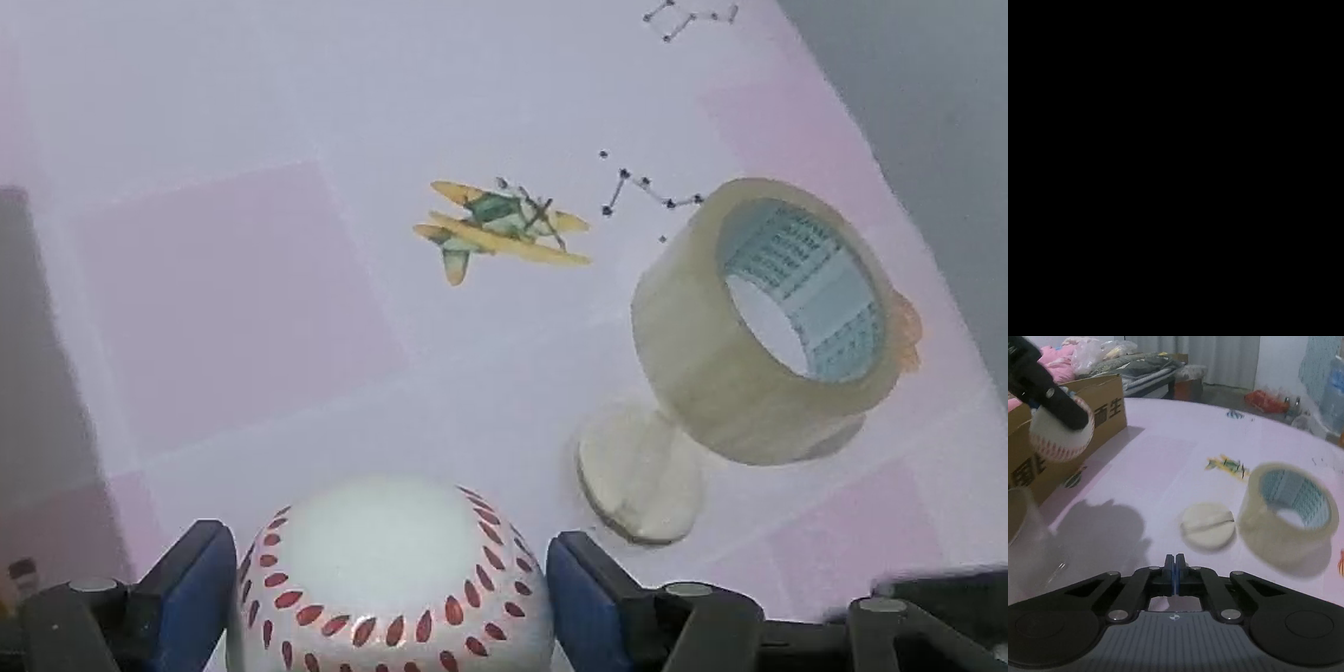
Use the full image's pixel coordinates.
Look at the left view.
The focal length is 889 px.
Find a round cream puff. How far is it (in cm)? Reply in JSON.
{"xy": [637, 474], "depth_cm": 30.2}
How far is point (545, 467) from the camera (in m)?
0.297
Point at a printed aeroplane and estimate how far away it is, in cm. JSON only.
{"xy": [507, 232], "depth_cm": 33.9}
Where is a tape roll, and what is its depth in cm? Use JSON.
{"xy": [732, 344], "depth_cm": 27.8}
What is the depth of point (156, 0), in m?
0.355
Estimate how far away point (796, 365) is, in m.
0.342
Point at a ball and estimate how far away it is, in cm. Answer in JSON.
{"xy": [395, 592], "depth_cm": 12.3}
